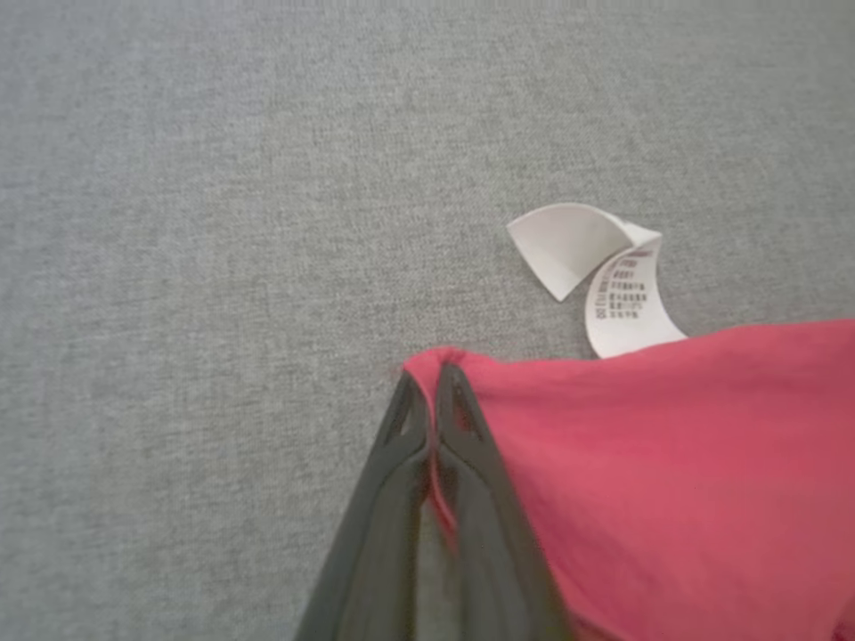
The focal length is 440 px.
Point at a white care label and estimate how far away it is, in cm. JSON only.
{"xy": [572, 239], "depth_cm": 10.8}
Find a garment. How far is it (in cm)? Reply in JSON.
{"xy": [754, 466], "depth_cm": 9.8}
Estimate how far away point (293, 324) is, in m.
0.105
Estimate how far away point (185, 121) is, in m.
0.124
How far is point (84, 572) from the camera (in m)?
0.087
